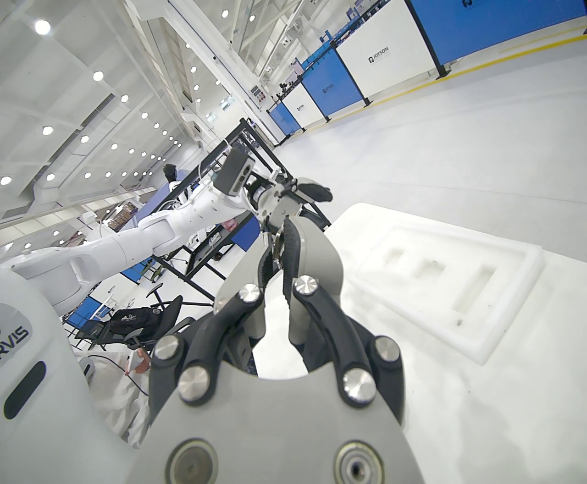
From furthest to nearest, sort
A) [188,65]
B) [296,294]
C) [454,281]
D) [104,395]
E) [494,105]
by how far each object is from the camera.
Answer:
1. [188,65]
2. [494,105]
3. [104,395]
4. [454,281]
5. [296,294]

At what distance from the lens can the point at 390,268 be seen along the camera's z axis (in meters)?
0.49

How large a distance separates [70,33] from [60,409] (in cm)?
497.6

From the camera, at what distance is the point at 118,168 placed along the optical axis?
19.550 ft

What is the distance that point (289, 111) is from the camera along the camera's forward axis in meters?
5.31

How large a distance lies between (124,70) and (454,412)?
632.7cm

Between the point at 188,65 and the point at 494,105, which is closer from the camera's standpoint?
the point at 494,105

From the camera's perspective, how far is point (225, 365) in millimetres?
66

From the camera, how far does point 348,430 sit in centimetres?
5.1

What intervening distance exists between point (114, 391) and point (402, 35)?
4.11 m

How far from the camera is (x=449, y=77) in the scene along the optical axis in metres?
2.46

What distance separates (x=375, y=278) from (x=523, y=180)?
123.1cm

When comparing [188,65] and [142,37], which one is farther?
[188,65]

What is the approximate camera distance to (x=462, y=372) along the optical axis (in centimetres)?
31.0

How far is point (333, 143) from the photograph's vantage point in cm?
360.5

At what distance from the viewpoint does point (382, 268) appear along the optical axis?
0.50 metres

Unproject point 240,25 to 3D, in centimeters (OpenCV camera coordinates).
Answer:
(-108.0, -480.7, 489.8)

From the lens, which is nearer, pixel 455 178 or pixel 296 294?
pixel 296 294

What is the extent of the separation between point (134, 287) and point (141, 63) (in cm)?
466.3

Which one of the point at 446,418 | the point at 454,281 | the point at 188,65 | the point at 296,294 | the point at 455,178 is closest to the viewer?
the point at 296,294

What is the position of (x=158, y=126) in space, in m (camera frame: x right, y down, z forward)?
(-3.672, -2.960, 6.126)

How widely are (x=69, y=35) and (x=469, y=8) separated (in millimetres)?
5176

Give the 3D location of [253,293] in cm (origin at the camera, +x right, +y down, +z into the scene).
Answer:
(-1.3, 2.4, 8.2)
